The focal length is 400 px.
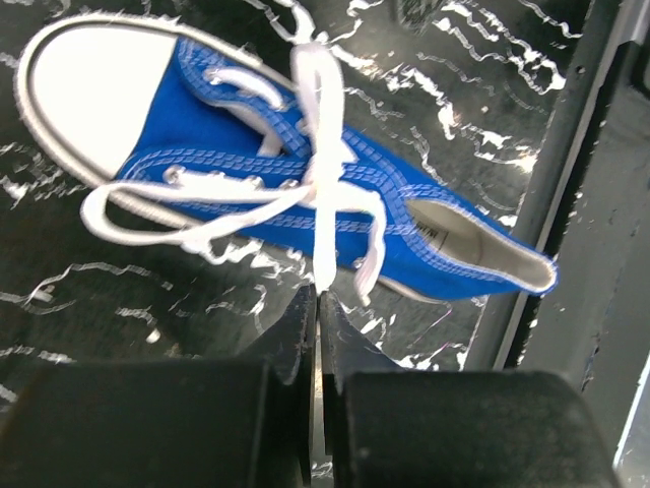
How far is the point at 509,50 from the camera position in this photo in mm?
265

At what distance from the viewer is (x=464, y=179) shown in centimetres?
26.2

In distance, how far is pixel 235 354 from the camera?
0.744 ft

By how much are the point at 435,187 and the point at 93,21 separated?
166 millimetres

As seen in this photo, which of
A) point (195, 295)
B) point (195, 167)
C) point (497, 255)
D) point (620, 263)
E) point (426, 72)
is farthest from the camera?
point (620, 263)

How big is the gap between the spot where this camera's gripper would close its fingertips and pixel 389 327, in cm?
11.7

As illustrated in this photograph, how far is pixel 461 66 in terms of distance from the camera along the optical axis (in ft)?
0.84

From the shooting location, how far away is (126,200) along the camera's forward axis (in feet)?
0.60

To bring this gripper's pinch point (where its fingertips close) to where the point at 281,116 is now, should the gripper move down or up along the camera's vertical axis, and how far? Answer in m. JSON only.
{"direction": "up", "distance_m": 0.075}

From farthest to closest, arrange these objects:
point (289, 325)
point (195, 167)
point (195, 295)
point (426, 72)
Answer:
point (426, 72), point (195, 295), point (195, 167), point (289, 325)

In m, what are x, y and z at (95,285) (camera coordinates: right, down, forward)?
(-0.120, 0.019, 0.204)

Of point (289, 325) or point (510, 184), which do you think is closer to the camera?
point (289, 325)

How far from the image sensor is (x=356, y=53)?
9.26 inches

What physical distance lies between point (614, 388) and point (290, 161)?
31.8 centimetres

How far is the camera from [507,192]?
273 mm

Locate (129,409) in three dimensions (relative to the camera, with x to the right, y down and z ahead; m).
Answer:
(-0.016, 0.013, 0.031)

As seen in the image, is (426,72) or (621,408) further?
(621,408)

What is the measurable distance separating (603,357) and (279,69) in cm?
31.5

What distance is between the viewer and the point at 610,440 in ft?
1.02

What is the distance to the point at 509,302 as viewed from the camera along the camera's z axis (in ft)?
0.93

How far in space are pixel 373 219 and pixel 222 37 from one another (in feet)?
0.44

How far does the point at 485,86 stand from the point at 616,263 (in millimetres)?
172

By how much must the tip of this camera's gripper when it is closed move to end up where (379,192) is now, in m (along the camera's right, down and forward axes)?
(0.025, -0.043, 0.023)

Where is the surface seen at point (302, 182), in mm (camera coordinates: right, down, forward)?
(-10, -28, 169)

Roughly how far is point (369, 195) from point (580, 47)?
238 millimetres

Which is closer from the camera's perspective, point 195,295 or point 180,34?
point 180,34

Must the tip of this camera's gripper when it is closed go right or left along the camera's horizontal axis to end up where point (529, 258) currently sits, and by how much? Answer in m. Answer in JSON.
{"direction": "right", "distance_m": 0.099}
